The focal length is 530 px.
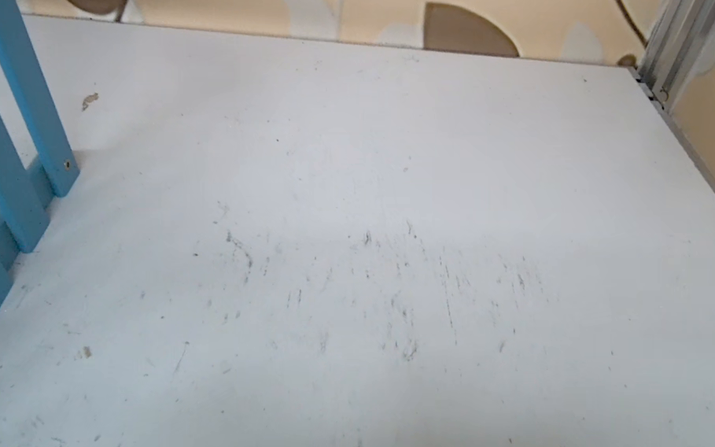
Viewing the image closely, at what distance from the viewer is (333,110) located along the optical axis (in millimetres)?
388

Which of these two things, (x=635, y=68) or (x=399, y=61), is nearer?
(x=399, y=61)

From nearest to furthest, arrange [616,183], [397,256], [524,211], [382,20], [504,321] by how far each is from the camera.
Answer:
[504,321] → [397,256] → [524,211] → [616,183] → [382,20]

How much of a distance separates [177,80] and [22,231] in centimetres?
16.0

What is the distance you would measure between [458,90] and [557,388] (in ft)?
0.79

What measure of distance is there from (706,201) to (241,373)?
326mm

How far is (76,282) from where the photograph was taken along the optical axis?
0.27 m

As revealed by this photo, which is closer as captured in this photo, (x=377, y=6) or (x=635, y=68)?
(x=377, y=6)

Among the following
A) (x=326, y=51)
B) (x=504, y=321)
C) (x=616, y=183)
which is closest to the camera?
(x=504, y=321)

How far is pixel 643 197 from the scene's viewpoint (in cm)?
35.2

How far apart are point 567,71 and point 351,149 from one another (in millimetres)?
227

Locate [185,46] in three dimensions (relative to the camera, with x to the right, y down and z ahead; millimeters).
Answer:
(-136, -134, 427)

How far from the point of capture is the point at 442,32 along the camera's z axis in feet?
1.58

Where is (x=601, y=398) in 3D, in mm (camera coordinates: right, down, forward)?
(118, 78, 250)

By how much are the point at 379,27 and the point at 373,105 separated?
0.394 feet

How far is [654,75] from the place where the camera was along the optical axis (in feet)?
1.58

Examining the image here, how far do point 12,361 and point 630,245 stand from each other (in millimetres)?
331

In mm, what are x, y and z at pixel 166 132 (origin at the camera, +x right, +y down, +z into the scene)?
(-125, -57, 358)

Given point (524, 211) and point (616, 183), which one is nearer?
point (524, 211)

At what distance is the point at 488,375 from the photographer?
10.00 inches

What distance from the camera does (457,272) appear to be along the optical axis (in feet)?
0.97

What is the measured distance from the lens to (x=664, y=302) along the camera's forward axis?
0.29m

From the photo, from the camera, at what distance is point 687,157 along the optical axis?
1.256 ft
